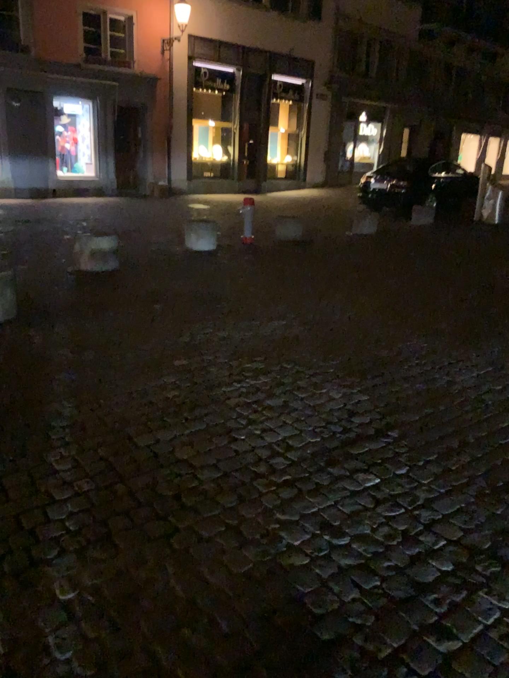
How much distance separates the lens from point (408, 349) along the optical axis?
13.0ft

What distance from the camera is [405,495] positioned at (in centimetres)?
230

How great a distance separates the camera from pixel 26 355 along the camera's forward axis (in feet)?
12.2

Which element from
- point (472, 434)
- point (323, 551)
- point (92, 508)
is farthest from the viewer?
point (472, 434)

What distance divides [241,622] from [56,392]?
190 centimetres

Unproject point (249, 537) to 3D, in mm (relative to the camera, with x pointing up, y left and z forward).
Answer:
(-738, 15, 2027)

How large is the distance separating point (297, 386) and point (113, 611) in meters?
1.82

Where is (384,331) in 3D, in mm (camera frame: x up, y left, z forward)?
(4, -1007, 4355)

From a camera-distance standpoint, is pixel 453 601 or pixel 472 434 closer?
pixel 453 601

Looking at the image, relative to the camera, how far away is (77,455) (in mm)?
2525

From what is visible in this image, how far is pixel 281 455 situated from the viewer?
8.46ft

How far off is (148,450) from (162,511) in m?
0.46

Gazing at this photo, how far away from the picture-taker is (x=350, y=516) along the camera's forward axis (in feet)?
7.08

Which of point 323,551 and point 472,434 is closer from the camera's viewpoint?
point 323,551

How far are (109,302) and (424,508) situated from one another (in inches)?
136

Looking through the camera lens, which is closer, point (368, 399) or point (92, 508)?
point (92, 508)

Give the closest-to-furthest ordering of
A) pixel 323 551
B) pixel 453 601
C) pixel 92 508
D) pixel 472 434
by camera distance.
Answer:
pixel 453 601 → pixel 323 551 → pixel 92 508 → pixel 472 434

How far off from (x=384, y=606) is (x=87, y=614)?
896mm

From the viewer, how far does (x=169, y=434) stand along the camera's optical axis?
8.96 feet

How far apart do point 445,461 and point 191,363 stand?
1.69 meters

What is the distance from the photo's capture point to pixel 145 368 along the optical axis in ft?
11.5

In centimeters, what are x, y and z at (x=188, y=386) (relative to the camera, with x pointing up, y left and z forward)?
(-32, 38, 326)

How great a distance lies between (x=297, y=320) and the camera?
457 cm
